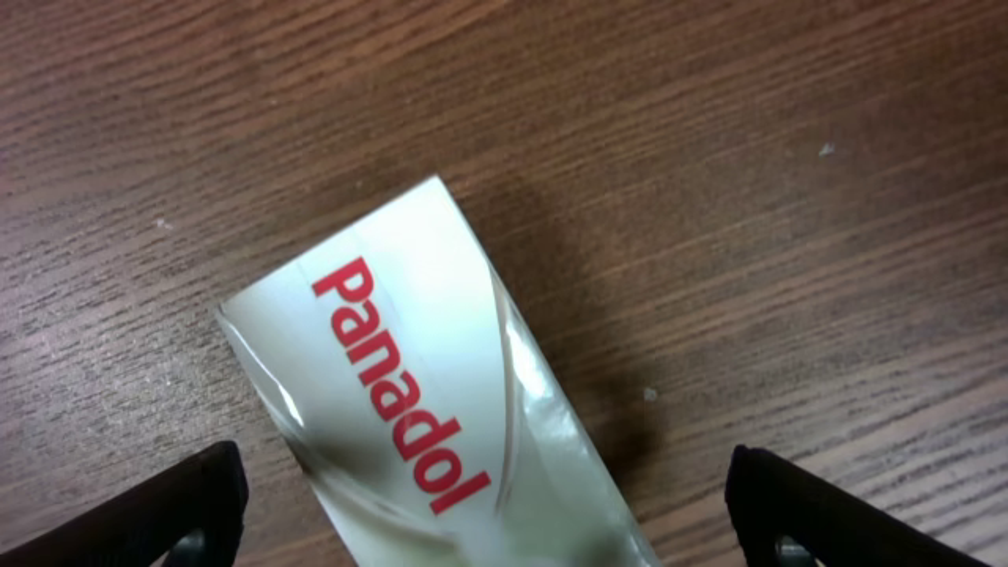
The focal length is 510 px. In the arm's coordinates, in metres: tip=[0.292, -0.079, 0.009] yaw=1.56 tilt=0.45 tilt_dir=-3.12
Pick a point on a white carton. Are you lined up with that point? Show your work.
White carton: at (380, 336)
Where the gripper would land: (498, 469)
Gap right in the picture ≈ -0.019 m
Gap up in the picture ≈ 0.025 m
Picture right, in the arm's axes = (cos(yaw), sin(yaw)) = (cos(1.56), sin(1.56)) = (0.011, 1.000)
Picture up, in the arm's axes = (-sin(yaw), cos(yaw)) = (-1.000, 0.011)
Move = gap right × picture right + gap up × picture up = -0.019 × (0.011, 1.000) + 0.025 × (-1.000, 0.011) = (-0.025, -0.019) m
New position = tip + move = (0.292, -0.079) + (-0.025, -0.019) = (0.267, -0.098) m
Length of the move = √((-0.025)² + (-0.019)²) = 0.031 m
Lined up (within 0.02 m)? 0.031 ≥ 0.02, so no
